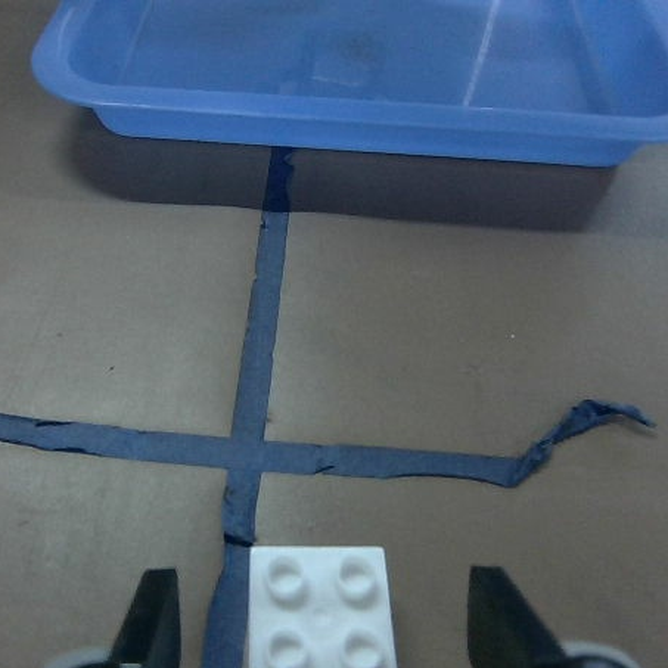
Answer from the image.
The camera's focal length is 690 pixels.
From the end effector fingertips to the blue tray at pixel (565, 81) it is 10.6 inches.
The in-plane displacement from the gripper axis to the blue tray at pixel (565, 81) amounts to 4.8 inches right and 6.5 inches up.
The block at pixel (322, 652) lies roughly 0.5 inches from the fingertips.
